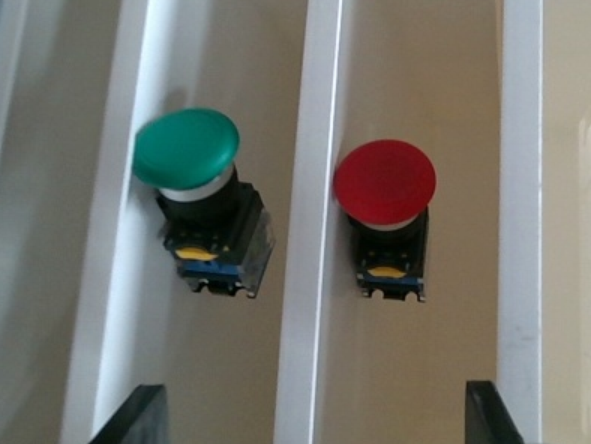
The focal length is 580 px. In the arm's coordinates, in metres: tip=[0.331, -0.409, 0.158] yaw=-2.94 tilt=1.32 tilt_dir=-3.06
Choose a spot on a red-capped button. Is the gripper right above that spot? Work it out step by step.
Red-capped button: at (386, 182)
Where the gripper would land: (90, 371)
Error right in the picture ≈ 0.066 m
Error up in the picture ≈ 0.051 m
Picture right, in the arm's axes = (cos(yaw), sin(yaw)) = (cos(-2.94), sin(-2.94)) = (-0.980, -0.200)
Picture up, in the arm's axes = (-sin(yaw), cos(yaw)) = (0.200, -0.980)
Move = error right * picture right + error up * picture up = 0.066 * (-0.980, -0.200) + 0.051 * (0.200, -0.980) = (-0.054, -0.063) m
Goal = tip + move = (0.331, -0.409) + (-0.054, -0.063) = (0.277, -0.472) m
Length of the move = sqrt((-0.054)^2 + (-0.063)^2) = 0.083 m
Lined up (within 0.02 m)? 0.083 >= 0.02, so no
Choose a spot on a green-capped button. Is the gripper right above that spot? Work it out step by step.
Green-capped button: at (186, 149)
Where the gripper would land: (90, 371)
Error right in the picture ≈ 0.040 m
Error up in the picture ≈ 0.065 m
Picture right, in the arm's axes = (cos(yaw), sin(yaw)) = (cos(-2.94), sin(-2.94)) = (-0.980, -0.200)
Picture up, in the arm's axes = (-sin(yaw), cos(yaw)) = (0.200, -0.980)
Move = error right * picture right + error up * picture up = 0.040 * (-0.980, -0.200) + 0.065 * (0.200, -0.980) = (-0.026, -0.072) m
Goal = tip + move = (0.331, -0.409) + (-0.026, -0.072) = (0.305, -0.481) m
Length of the move = sqrt((-0.026)^2 + (-0.072)^2) = 0.077 m
Lined up (within 0.02 m)? 0.077 >= 0.02, so no
